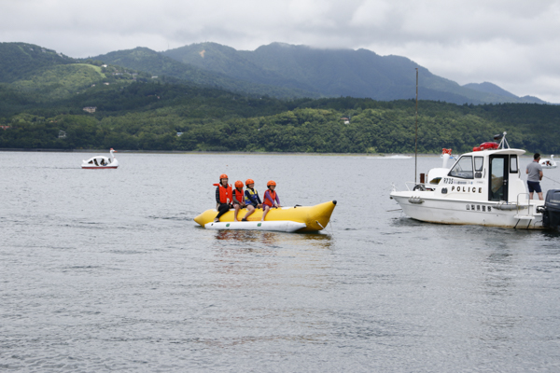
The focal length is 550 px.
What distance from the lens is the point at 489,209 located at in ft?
72.4

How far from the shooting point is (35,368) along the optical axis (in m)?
7.78

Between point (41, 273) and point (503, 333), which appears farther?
point (41, 273)

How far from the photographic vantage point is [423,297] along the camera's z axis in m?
11.7

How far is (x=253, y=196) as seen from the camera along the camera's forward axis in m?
21.8

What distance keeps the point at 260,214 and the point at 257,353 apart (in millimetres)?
13129

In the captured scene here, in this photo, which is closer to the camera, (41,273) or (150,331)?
(150,331)

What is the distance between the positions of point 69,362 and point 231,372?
244 centimetres

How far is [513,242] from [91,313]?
48.4ft

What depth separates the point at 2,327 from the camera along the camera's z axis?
9.52m

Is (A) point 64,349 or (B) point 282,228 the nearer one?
(A) point 64,349

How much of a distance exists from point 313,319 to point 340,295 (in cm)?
189

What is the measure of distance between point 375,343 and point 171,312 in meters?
3.98

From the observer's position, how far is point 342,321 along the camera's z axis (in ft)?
32.6

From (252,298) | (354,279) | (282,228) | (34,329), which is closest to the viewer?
(34,329)

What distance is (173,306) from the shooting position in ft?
35.7

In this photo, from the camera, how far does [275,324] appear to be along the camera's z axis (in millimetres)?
9680

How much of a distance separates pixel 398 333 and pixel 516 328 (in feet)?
7.05

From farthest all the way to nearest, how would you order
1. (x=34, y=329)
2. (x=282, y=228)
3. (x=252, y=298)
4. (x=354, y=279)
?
(x=282, y=228), (x=354, y=279), (x=252, y=298), (x=34, y=329)

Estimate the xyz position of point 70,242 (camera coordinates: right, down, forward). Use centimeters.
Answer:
(-752, 203, 1961)

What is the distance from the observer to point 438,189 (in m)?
23.8

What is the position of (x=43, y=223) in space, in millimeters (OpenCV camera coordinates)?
(-10919, 1701, 25219)

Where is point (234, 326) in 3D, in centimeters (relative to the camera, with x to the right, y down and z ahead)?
(-79, 246, 958)
